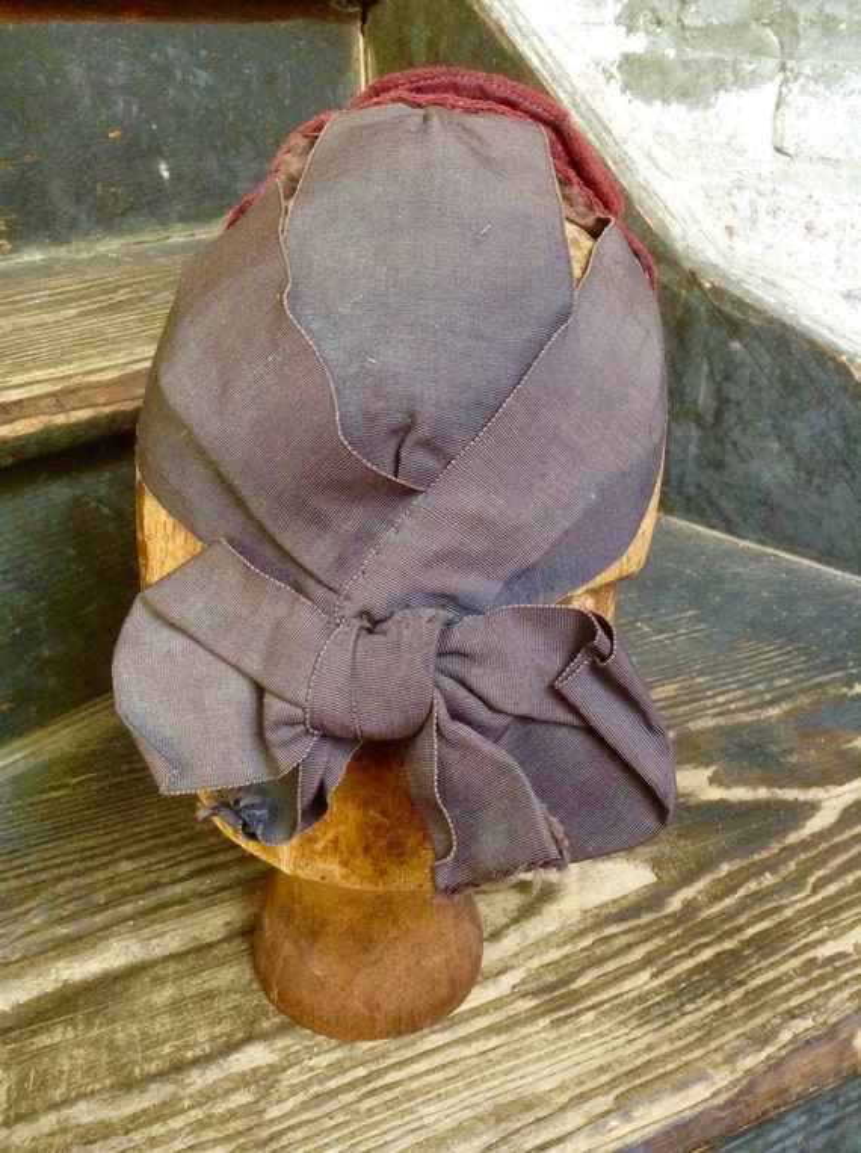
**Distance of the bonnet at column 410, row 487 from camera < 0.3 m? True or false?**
False.

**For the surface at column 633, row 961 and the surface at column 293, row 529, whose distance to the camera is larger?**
The surface at column 633, row 961.

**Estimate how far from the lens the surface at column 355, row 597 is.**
About 0.493 m.

